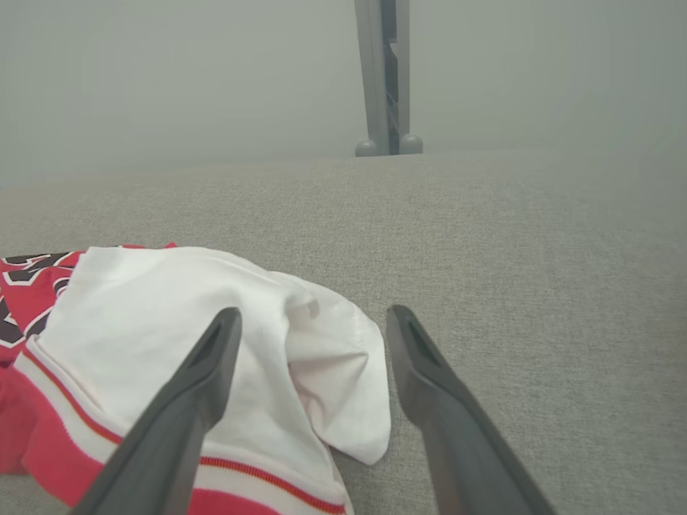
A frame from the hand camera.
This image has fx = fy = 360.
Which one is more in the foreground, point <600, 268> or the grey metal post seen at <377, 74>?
Point <600, 268>.
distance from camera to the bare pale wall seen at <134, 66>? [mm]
Around 606 millimetres.
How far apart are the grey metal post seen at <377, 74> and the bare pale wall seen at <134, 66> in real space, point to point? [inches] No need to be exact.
Around 16 inches.
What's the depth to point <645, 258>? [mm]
Around 226 millimetres.
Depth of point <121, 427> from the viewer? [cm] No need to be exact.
Around 11 centimetres.
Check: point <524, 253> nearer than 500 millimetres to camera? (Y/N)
Y.
